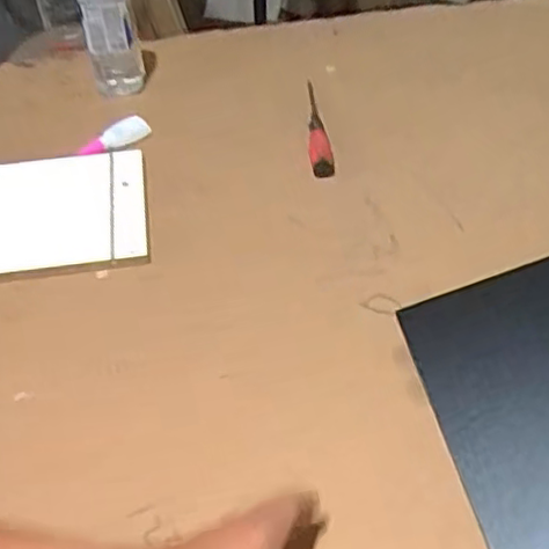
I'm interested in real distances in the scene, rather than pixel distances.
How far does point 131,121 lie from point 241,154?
152 mm

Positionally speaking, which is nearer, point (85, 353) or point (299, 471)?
point (299, 471)

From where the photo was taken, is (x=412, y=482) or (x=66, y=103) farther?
(x=66, y=103)

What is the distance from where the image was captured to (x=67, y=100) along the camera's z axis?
1.10 meters

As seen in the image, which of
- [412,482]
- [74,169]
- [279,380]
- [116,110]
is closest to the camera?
[412,482]

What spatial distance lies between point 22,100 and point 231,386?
1.950ft

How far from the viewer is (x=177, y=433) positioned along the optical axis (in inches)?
27.57

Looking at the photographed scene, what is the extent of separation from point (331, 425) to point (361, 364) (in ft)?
0.22

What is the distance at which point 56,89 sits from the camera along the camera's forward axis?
1102 millimetres

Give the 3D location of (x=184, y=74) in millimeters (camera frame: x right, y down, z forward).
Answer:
(-129, -287, 1058)

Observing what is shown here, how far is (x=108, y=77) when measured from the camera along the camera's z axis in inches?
42.32

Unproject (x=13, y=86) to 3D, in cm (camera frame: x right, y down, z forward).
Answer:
(-39.4, -28.4, 110.0)

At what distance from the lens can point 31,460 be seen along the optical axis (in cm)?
67.3

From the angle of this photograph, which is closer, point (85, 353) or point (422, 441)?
point (422, 441)

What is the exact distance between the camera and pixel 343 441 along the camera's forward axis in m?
0.68

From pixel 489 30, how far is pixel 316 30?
25.6 cm

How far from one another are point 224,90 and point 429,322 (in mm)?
480

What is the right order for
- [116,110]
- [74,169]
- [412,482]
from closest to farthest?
[412,482] → [74,169] → [116,110]

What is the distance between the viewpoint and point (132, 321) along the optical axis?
0.76 metres

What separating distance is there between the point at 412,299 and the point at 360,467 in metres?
0.18

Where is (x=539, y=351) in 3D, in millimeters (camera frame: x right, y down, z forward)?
(235, 68, 680)

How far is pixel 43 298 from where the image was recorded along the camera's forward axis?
77.8 cm

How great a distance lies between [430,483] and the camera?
2.135ft
